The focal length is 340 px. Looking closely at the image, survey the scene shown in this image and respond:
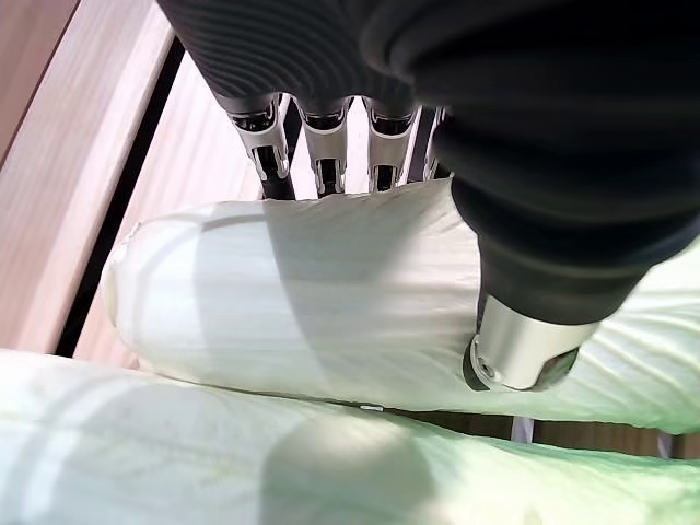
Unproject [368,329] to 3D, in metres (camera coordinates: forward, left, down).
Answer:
(0.120, -0.004, 0.016)

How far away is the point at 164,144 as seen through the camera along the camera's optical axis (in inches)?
7.14

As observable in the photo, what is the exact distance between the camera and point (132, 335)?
133 millimetres

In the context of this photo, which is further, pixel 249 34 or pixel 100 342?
pixel 100 342

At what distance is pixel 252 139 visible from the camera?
0.427ft

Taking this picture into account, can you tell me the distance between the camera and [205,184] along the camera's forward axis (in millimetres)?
180

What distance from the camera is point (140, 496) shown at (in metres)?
0.111

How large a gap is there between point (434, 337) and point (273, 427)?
6.5 centimetres

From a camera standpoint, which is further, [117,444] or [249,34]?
[117,444]

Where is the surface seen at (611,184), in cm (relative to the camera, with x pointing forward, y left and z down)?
(4.3, -3.2, -1.2)

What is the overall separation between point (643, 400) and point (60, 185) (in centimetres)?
27.1

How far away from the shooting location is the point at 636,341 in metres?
0.120

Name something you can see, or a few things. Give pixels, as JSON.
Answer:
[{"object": "napa cabbage", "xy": [328, 294]}]

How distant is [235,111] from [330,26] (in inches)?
2.66

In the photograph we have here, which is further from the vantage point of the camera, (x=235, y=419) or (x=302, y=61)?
(x=235, y=419)

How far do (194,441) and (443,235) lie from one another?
11.4cm

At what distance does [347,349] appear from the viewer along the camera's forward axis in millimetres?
122

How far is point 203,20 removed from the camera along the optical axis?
63 millimetres
